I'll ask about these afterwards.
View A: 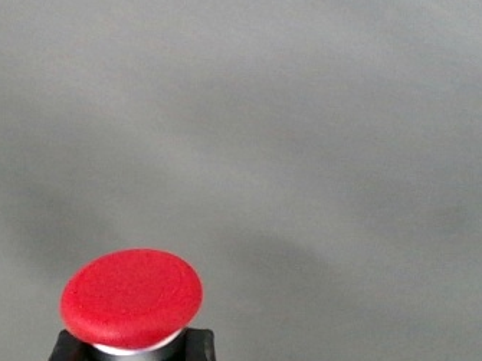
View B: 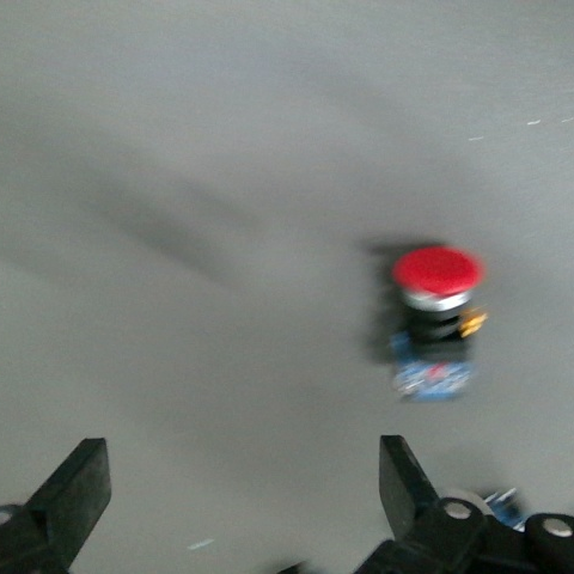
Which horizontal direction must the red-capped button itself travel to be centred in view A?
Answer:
right
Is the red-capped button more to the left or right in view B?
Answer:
right
